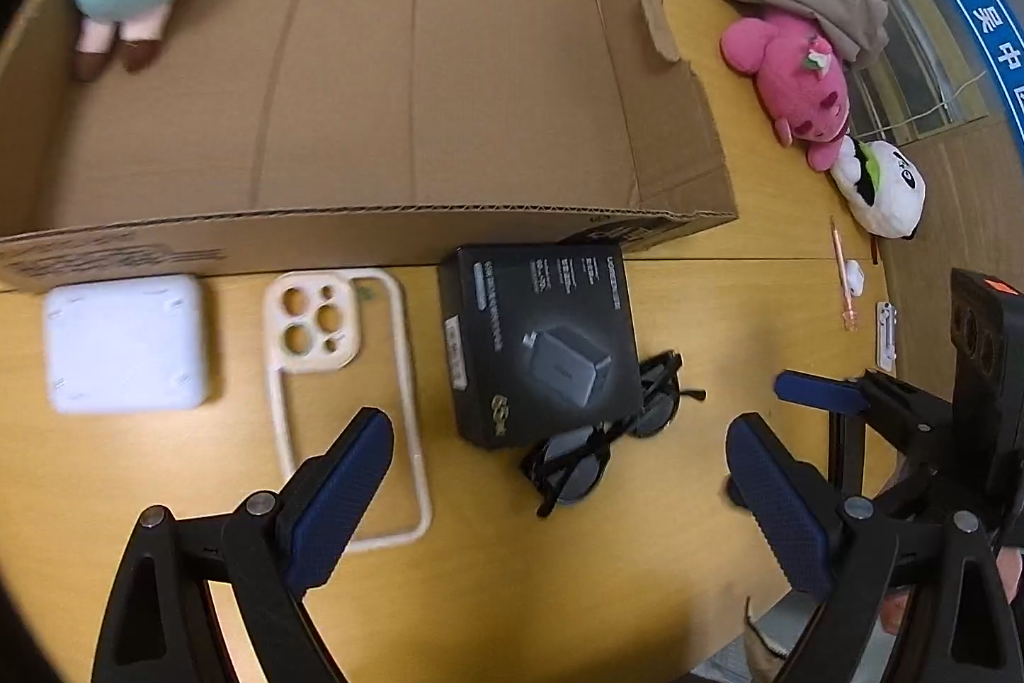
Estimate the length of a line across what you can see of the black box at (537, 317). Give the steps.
Actual size ≈ 9.8 cm
Endpoints: (528, 245), (552, 435)
Size in pixels = √((552 - 528)² + (435 - 245)²) = 192 px
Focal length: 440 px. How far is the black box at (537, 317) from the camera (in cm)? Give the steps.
Distance = focal length × actual size / size in pixels = 440 × 9.8 / 192 = 22.5 cm
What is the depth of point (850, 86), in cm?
63.5
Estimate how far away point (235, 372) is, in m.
0.174
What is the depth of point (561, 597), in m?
0.238
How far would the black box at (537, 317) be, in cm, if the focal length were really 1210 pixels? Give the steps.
Distance = focal length × actual size / size in pixels = 1210 × 9.8 / 192 = 61.8 cm
